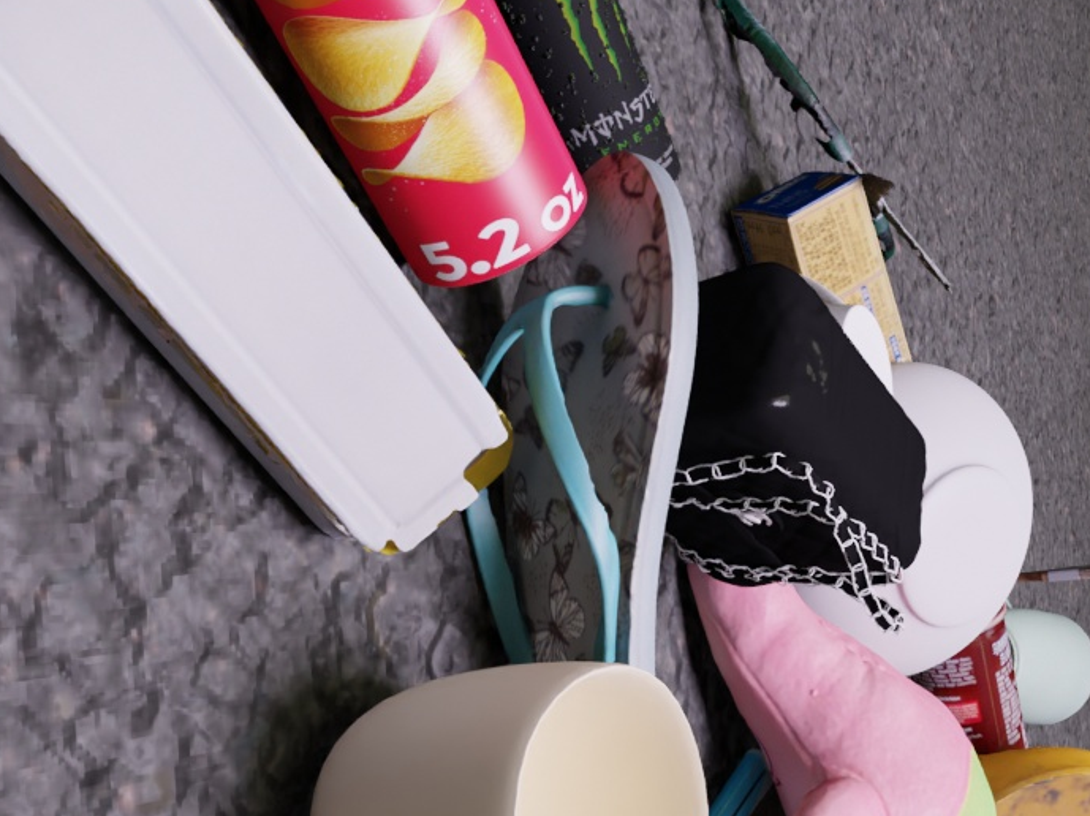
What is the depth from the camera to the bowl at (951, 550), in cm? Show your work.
Edges: (988, 395), (874, 653)
Actual size parallel to the image plane: about 15.1 cm
Size in the image = sqrt((988 - 874)^2 + (653 - 395)^2) = 282 px
Focal length: about 1450 px
Distance from the camera = focal length * actual size / size in the image = 1450 * 15.1 / 282 = 77.6 cm
